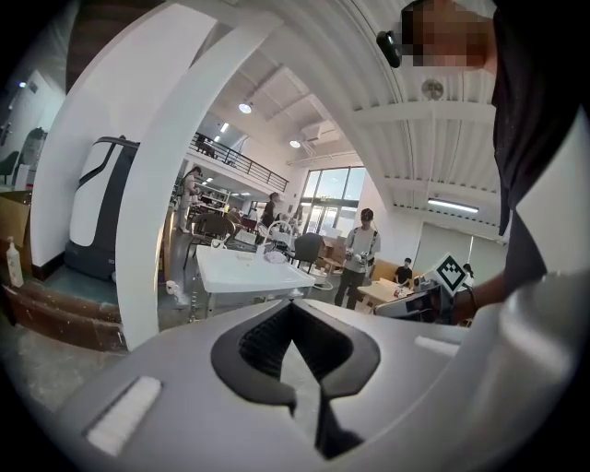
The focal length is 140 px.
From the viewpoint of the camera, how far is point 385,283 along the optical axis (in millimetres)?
1726

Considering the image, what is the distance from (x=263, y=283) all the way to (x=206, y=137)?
6.942 metres

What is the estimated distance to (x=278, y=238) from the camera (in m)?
2.892

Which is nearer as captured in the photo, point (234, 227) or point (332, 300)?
point (234, 227)

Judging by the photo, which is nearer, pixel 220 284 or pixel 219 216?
pixel 220 284

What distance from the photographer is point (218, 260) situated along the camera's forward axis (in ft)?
2.402

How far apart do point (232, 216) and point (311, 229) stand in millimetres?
4188

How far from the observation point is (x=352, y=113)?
145.7cm

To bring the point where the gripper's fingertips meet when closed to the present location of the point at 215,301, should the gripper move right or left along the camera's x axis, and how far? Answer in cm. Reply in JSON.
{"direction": "left", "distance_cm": 34.1}

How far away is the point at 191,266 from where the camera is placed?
146.3 centimetres

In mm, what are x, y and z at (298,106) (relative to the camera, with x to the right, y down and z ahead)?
(244, -5537, 4818)

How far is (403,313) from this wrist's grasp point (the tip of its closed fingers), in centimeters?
21.9

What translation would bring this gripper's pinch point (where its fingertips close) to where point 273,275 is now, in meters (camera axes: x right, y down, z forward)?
(-0.124, 0.200, 0.699)

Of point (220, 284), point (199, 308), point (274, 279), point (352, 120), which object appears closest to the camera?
point (220, 284)

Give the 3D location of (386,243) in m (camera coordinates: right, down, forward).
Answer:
(3.219, 0.370, 4.223)

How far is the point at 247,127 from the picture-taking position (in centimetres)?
556.8

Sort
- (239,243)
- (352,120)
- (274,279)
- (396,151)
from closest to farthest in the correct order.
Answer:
(274,279) < (352,120) < (396,151) < (239,243)

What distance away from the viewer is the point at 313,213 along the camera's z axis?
6865 mm

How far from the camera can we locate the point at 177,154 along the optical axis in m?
0.486

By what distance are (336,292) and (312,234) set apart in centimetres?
130.5

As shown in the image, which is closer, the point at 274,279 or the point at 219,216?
the point at 274,279

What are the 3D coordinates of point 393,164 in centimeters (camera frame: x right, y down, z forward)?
(204.2, -139.6, 229.5)

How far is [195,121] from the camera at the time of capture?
1.600 ft

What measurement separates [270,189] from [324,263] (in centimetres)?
526.2

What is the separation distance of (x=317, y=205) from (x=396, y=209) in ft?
11.844

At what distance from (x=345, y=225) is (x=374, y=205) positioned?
4.815 ft

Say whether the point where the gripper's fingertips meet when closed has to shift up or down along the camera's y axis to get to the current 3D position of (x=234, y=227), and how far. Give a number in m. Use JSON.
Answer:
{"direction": "up", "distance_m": 0.130}
